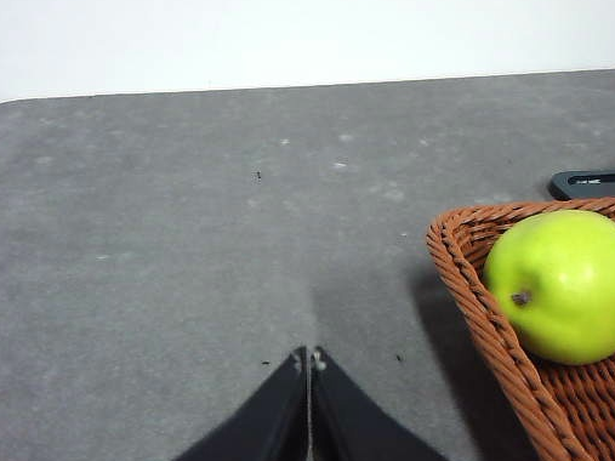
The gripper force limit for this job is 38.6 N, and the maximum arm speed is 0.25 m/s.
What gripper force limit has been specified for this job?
38.6 N
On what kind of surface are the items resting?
A flat, mottled grey surface
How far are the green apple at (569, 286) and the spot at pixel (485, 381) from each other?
About 3.0in, straight-line.
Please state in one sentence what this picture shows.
The picture shows a green apple in a brown woven basket on a grey surface, with dark gripper fingers visible at the bottom edge.
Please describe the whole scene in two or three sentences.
A brown woven basket holding a green apple is partly visible on the right side of a largely empty grey surface. Behind the basket, at the right edge, is part of a dark, flat object with rounded corners. The dark fingers of a gripper extend into view from the bottom, and a plain white background is visible at the top.
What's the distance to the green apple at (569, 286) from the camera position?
Roughly 9.2in from the viewpoint.
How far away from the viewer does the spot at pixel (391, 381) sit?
Depth: 11.3in.
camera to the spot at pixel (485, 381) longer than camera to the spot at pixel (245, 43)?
no
